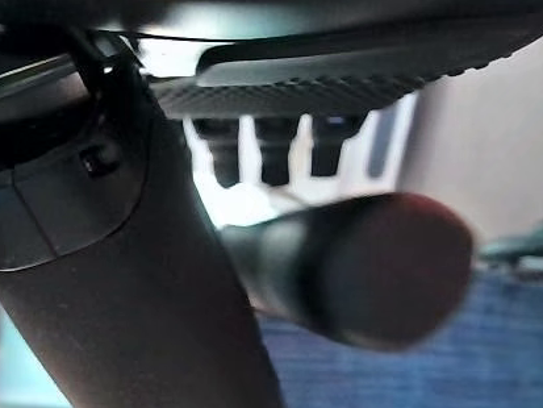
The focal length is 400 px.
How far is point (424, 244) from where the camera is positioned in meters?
0.08

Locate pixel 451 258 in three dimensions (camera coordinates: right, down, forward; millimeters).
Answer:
(33, 10, 78)

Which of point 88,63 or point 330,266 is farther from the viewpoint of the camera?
point 330,266

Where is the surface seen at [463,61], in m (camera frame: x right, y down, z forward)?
(0.028, -0.021, 0.065)

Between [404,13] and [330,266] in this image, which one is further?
[330,266]

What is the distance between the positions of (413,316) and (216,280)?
0.04 meters

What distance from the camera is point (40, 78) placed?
5.3cm

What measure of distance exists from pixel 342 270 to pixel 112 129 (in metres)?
0.05

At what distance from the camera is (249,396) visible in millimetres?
78

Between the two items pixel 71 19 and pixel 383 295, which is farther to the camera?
pixel 383 295

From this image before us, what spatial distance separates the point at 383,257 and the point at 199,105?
49 millimetres

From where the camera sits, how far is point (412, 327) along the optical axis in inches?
3.11

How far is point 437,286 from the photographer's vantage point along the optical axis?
7.8 cm

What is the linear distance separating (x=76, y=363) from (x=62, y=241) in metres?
0.03

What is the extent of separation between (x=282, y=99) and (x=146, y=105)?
0.093ft

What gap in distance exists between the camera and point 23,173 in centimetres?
5.5

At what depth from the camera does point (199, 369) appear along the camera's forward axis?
0.235ft

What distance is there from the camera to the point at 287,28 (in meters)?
0.05

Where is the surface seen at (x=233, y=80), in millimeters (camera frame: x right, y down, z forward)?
(-7, -22, 71)

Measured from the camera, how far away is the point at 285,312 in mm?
96
